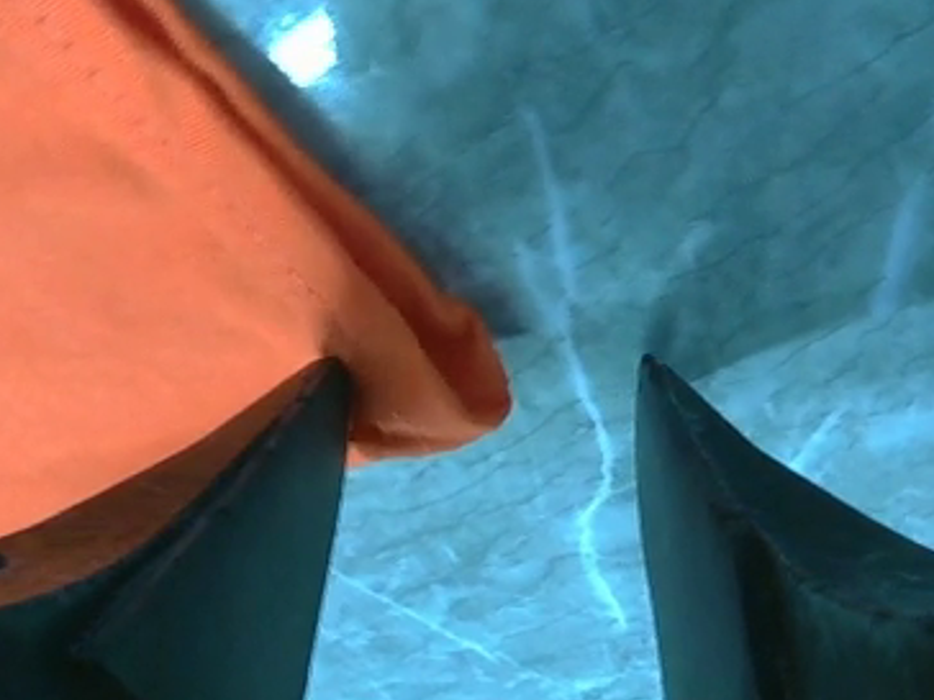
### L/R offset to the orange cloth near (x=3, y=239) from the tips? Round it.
It's 0.07 m left.

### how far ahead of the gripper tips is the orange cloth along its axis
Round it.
0.01 m ahead.

